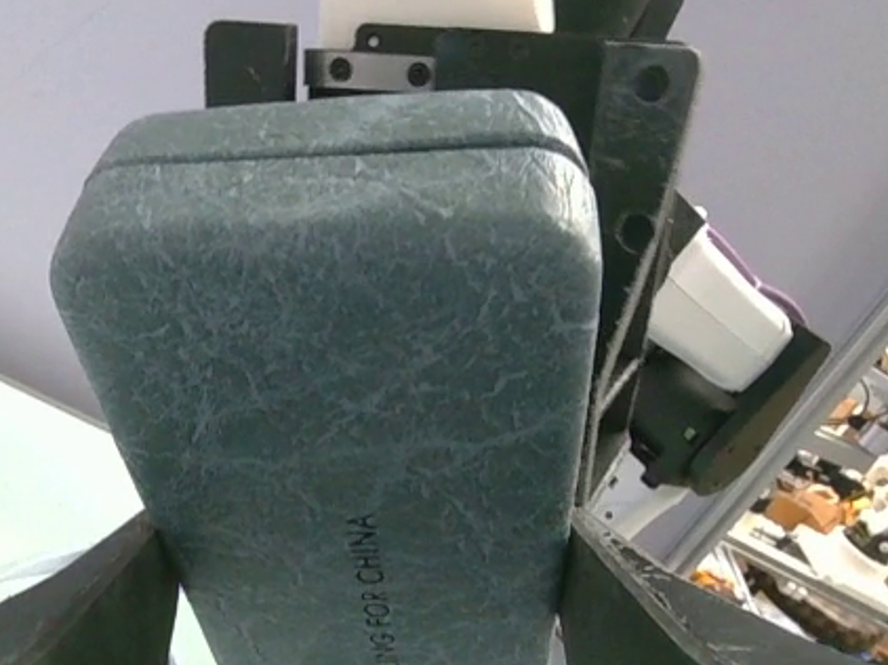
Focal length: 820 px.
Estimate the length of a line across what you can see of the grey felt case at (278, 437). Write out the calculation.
Physical size ≈ 6.7 cm
Edge pixels: (116, 437), (579, 437)
Size in the image = 579 − 116 = 463 px
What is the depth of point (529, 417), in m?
0.114
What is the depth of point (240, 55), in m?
0.201
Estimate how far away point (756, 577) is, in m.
1.460
